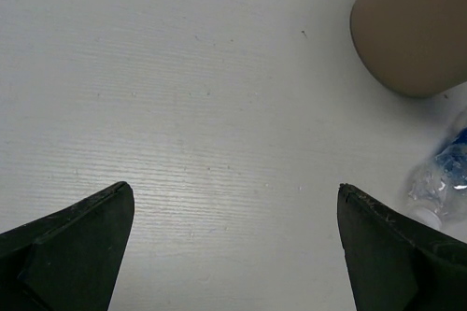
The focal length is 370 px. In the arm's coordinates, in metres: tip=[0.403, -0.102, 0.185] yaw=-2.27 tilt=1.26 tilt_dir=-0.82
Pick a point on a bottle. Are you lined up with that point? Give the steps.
Bottle: pixel (450, 187)
Where the gripper would land if it went straight down: (164, 237)
Offset right in the image ≈ 0.297 m
Offset up in the image ≈ 0.064 m
Image right, in the arm's axes = (cos(yaw), sin(yaw)) = (cos(-2.27), sin(-2.27)) = (-0.644, -0.765)
Image up, in the arm's axes = (-sin(yaw), cos(yaw)) = (0.765, -0.644)
Move = offset right · image right + offset up · image up = 0.297 · (-0.644, -0.765) + 0.064 · (0.765, -0.644) = (-0.142, -0.268) m
Target = tip + move = (0.403, -0.102) + (-0.142, -0.268) = (0.261, -0.370) m
Distance to move = √((-0.142)² + (-0.268)²) = 0.303 m
Lined up (within 0.02 m)? 0.303 ≥ 0.02, so no
